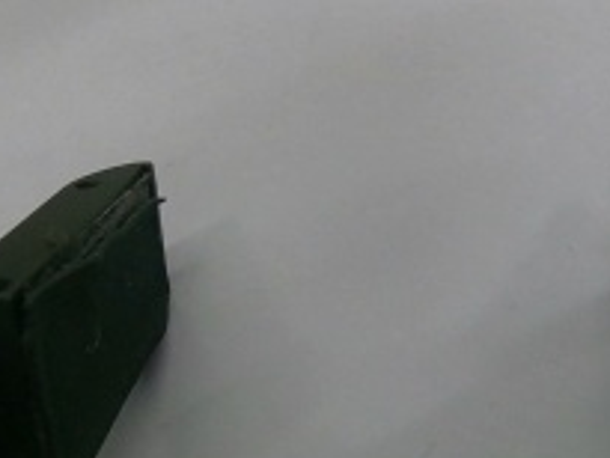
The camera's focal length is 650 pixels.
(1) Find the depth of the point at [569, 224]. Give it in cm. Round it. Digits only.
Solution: 11
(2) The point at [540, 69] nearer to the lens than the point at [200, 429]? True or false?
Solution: False.
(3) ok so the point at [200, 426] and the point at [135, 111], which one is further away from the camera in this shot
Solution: point at [135, 111]
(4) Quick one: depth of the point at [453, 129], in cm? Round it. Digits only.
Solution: 12
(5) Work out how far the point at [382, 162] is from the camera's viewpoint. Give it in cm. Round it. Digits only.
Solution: 11
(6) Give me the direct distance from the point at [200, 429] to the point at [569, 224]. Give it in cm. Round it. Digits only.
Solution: 7
